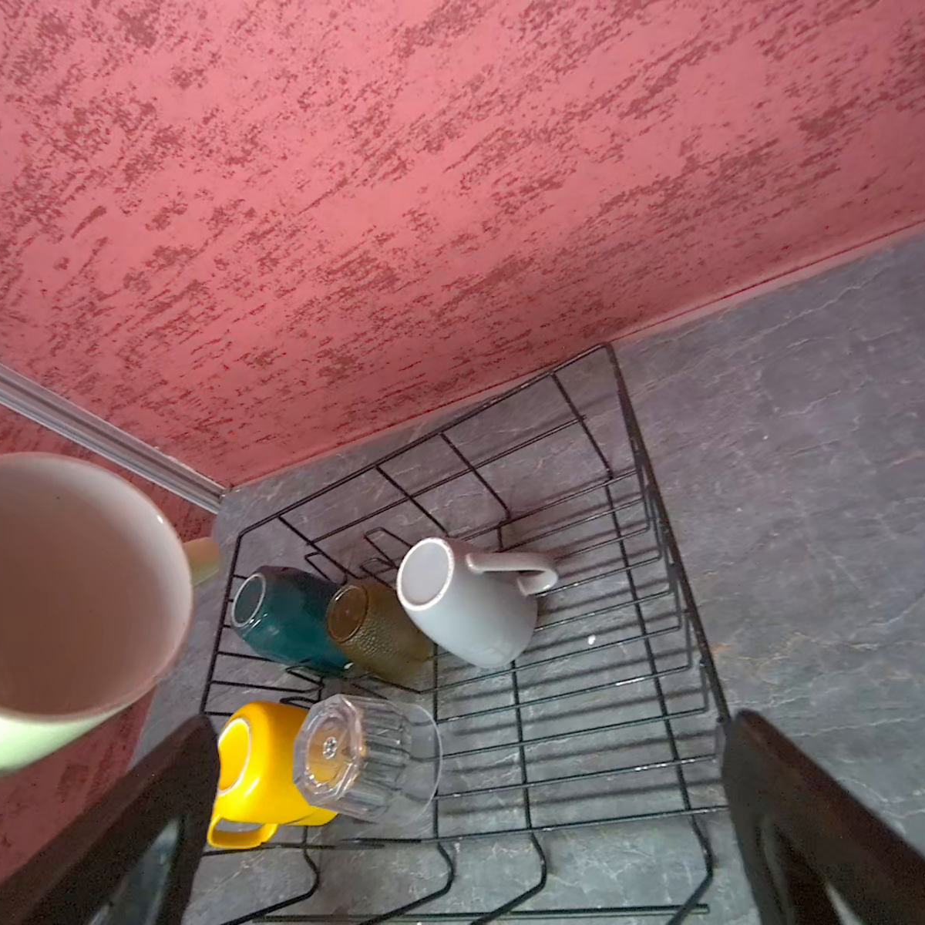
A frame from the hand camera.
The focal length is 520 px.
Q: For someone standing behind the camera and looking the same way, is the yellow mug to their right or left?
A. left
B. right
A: A
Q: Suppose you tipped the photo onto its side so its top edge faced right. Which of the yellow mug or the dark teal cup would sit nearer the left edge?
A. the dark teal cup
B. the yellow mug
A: B
